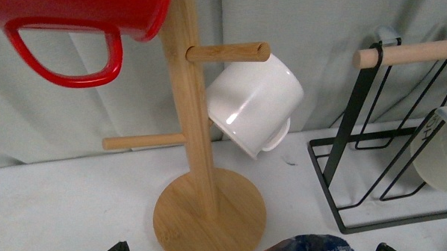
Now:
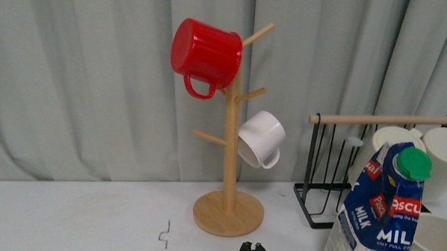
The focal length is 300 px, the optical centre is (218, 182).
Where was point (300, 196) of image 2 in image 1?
[321, 169]
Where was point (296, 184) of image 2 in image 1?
[313, 143]
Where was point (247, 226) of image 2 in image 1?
[240, 247]
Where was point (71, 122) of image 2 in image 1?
out of view
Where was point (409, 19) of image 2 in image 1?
out of view
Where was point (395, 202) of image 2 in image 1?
out of view
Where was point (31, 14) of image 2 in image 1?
out of view
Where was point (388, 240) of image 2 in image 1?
out of view
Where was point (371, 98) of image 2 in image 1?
out of view
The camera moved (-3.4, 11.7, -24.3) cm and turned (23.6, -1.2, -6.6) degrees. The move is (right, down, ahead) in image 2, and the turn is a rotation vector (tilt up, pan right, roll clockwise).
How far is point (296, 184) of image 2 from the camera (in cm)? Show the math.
Match in image 1: (313, 143)
Lens distortion: small
With the camera's turn undone = (313, 143) rotated by (-23.6, 1.2, 6.6) degrees = (321, 281)
Disparity in y = 281 - 184 = 97 px
Pixels from centre = 281 - 182 = 99 px
Depth = (focal length * move down - pixels from centre * move ahead) / disparity = (300 * 11.7 - 99 * (-24.3)) / 97 = (3510 - (-2405.7)) / 97 = 5915.7 / 97 = 61.0 cm
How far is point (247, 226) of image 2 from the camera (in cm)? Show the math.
Match in image 1: (240, 247)
Lens distortion: small
With the camera's turn undone = (240, 247) rotated by (-23.6, 1.2, 6.6) degrees = (234, 402)
Disparity in y = 402 - 226 = 176 px
Pixels from centre = 402 - 182 = 220 px
Depth = (focal length * move down - pixels from centre * move ahead) / disparity = (300 * 11.7 - 220 * (-24.3)) / 176 = (3510 - (-5346)) / 176 = 8856 / 176 = 50.3 cm
